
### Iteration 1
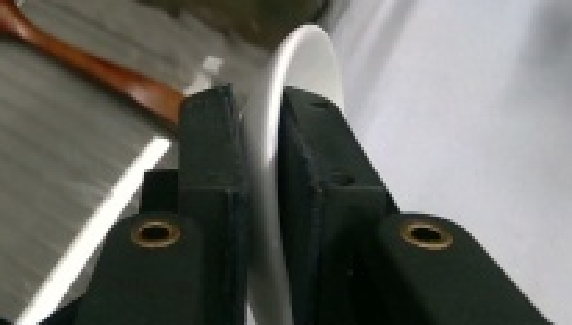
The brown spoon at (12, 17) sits 10.0 inches from the camera.
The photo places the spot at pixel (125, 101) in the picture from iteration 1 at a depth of 9.9 inches.

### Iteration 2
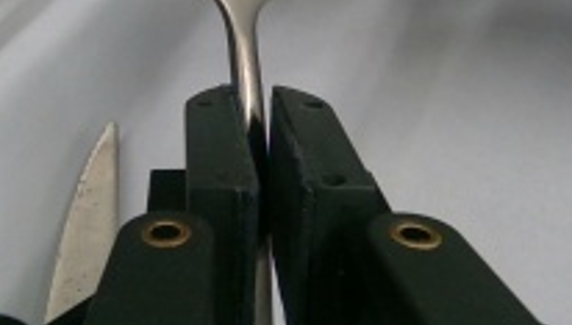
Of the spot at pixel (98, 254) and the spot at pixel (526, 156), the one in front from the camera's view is the spot at pixel (98, 254).
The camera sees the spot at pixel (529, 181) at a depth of 8.3 inches.
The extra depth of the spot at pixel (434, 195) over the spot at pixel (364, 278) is 5.0 inches.

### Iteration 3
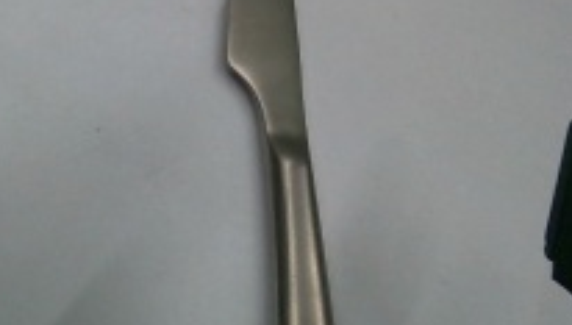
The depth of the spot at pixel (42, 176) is 5.3 inches.
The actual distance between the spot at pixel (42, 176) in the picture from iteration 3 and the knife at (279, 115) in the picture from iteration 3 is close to 2.4 inches.
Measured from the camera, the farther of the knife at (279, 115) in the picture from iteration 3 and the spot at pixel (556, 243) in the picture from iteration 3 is the knife at (279, 115) in the picture from iteration 3.
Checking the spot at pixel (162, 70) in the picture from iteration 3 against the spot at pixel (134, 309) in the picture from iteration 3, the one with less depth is the spot at pixel (134, 309) in the picture from iteration 3.
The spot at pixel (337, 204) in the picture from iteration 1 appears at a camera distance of 3.0 inches.
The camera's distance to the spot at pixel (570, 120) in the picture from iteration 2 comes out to 9.1 inches.
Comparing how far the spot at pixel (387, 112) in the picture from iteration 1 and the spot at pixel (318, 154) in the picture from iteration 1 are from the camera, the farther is the spot at pixel (387, 112) in the picture from iteration 1.
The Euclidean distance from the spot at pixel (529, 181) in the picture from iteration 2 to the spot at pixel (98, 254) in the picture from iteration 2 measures 5.5 inches.
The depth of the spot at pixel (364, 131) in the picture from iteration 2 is 8.1 inches.
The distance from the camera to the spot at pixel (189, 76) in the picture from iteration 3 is 6.4 inches.
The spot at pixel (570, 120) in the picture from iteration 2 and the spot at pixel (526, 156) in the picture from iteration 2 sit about 1.1 inches from each other.
